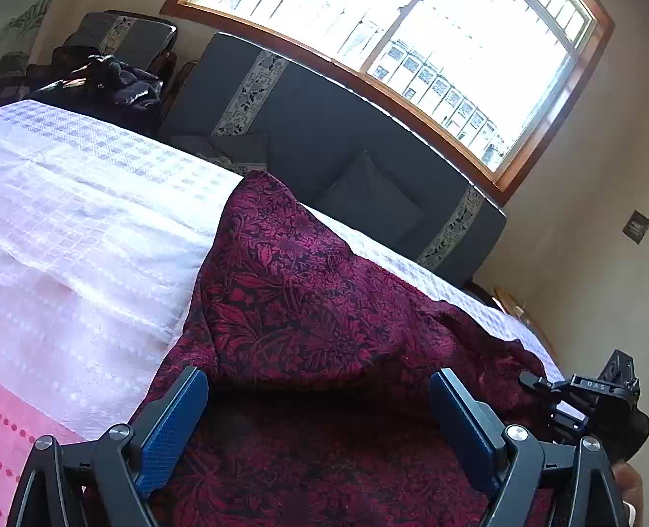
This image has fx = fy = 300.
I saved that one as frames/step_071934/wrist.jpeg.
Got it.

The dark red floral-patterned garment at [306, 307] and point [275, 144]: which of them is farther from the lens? Point [275, 144]
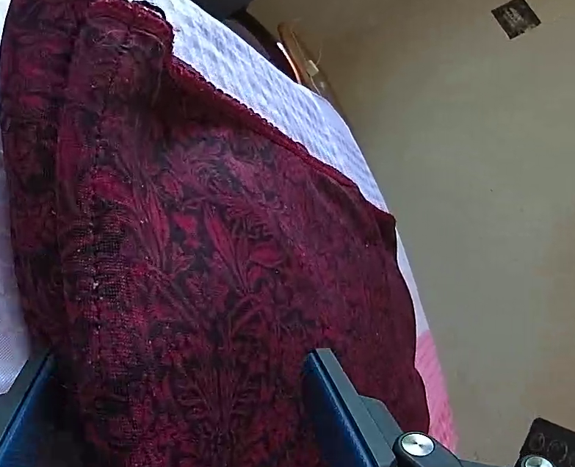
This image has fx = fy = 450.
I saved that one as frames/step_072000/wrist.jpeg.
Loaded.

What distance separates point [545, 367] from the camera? 1.605 metres
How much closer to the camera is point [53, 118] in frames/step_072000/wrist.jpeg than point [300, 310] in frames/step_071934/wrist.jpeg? 0.030 metres
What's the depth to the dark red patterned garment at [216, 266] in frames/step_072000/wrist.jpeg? 0.130 metres
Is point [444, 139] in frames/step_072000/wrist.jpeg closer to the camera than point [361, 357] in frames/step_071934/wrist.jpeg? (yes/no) No
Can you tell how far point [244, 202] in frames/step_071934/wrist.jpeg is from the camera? 0.181 metres
